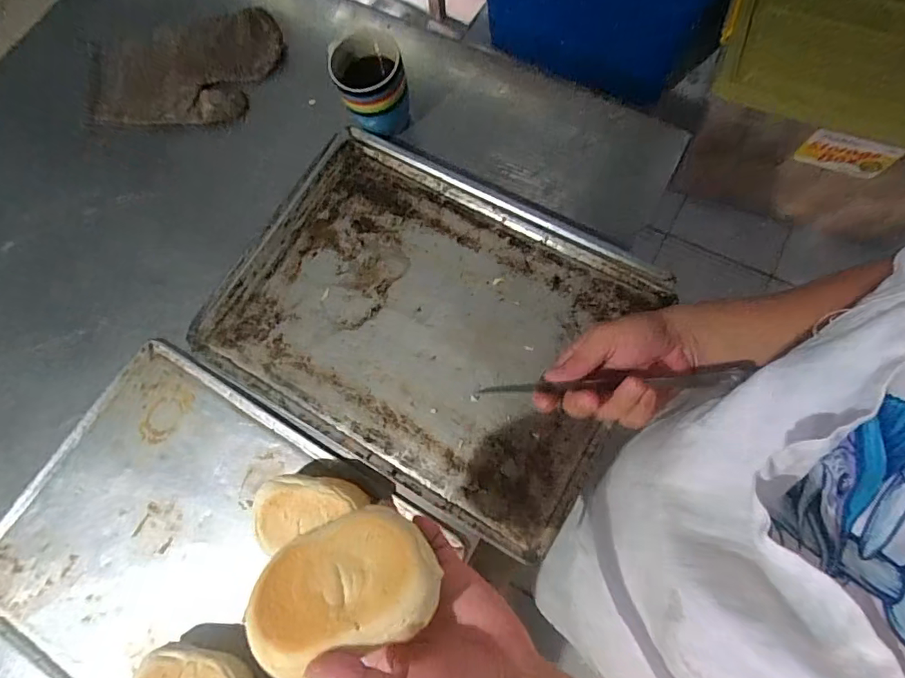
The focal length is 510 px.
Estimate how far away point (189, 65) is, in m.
0.706
